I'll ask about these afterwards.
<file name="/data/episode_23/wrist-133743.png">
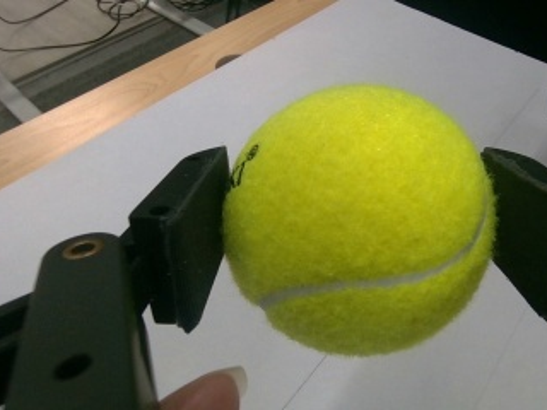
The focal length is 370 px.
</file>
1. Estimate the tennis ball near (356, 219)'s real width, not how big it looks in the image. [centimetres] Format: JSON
{"estimate_cm": 6.9}
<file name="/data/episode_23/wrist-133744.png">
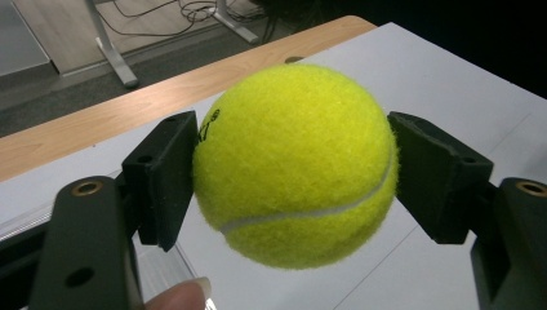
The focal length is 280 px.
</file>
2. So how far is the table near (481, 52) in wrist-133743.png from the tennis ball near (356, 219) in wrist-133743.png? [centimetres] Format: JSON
{"estimate_cm": 49.3}
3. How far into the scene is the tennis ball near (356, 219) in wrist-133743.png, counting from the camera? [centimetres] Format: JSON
{"estimate_cm": 7.9}
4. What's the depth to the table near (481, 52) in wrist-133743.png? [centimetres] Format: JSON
{"estimate_cm": 48.4}
